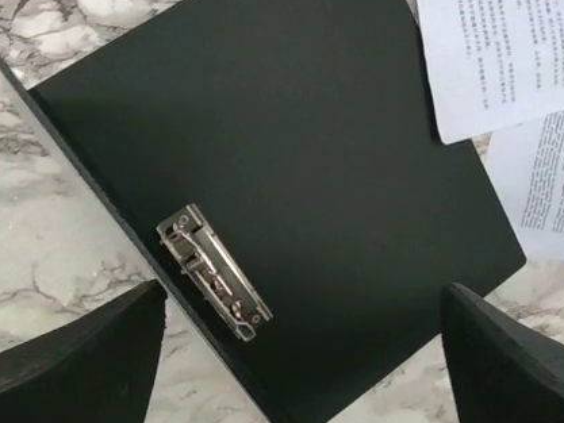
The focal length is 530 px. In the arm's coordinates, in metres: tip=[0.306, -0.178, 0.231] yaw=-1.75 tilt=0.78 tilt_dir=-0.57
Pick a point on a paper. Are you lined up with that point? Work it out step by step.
Paper: pixel (560, 3)
Spot straight below the gripper: (198, 206)
Gap right in the picture: about 0.284 m
Gap up in the picture: about 0.150 m
Picture right, in the arm's axes = (cos(yaw), sin(yaw)) = (cos(-1.75), sin(-1.75)) = (-0.178, -0.984)
Picture up, in the arm's axes = (-sin(yaw), cos(yaw)) = (0.984, -0.178)
Move = gap right * picture right + gap up * picture up = 0.284 * (-0.178, -0.984) + 0.150 * (0.984, -0.178) = (0.097, -0.306) m
Target = tip + move = (0.306, -0.178) + (0.097, -0.306) = (0.403, -0.484) m
Length of the move = sqrt(0.097^2 + (-0.306)^2) = 0.321 m
Lined up (within 0.02 m)? 0.321 >= 0.02, so no
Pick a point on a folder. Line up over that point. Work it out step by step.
Folder: pixel (250, 131)
Spot straight below the gripper: (198, 206)
Gap right in the picture: about 0.036 m
Gap up in the picture: about 0.048 m
Picture right, in the arm's axes = (cos(yaw), sin(yaw)) = (cos(-1.75), sin(-1.75)) = (-0.178, -0.984)
Picture up, in the arm's axes = (-sin(yaw), cos(yaw)) = (0.984, -0.178)
Move = gap right * picture right + gap up * picture up = 0.036 * (-0.178, -0.984) + 0.048 * (0.984, -0.178) = (0.041, -0.044) m
Target = tip + move = (0.306, -0.178) + (0.041, -0.044) = (0.347, -0.222) m
Length of the move = sqrt(0.041^2 + (-0.044)^2) = 0.060 m
Lined up already (within 0.02 m)? 0.060 >= 0.02, so no
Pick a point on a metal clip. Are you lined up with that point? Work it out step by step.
Metal clip: pixel (206, 261)
Spot straight below the gripper: (198, 206)
Gap right in the picture: about 0.002 m
Gap up in the picture: about -0.034 m
Picture right, in the arm's axes = (cos(yaw), sin(yaw)) = (cos(-1.75), sin(-1.75)) = (-0.178, -0.984)
Picture up, in the arm's axes = (-sin(yaw), cos(yaw)) = (0.984, -0.178)
Move = gap right * picture right + gap up * picture up = 0.002 * (-0.178, -0.984) + (-0.034) * (0.984, -0.178) = (-0.034, 0.004) m
Target = tip + move = (0.306, -0.178) + (-0.034, 0.004) = (0.272, -0.174) m
Length of the move = sqrt((-0.034)^2 + 0.004^2) = 0.034 m
Lined up (within 0.02 m)? 0.034 >= 0.02, so no
